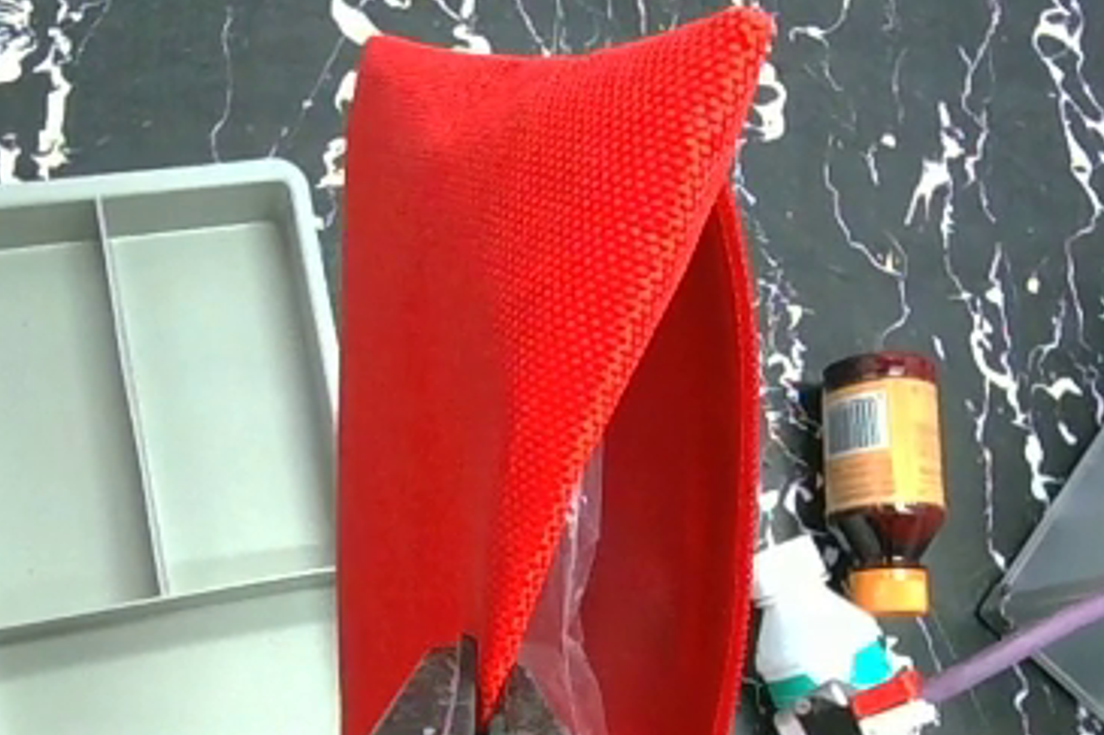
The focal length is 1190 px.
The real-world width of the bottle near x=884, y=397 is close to 42 mm.
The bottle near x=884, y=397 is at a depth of 447 mm.
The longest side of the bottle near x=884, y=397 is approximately 100 mm.
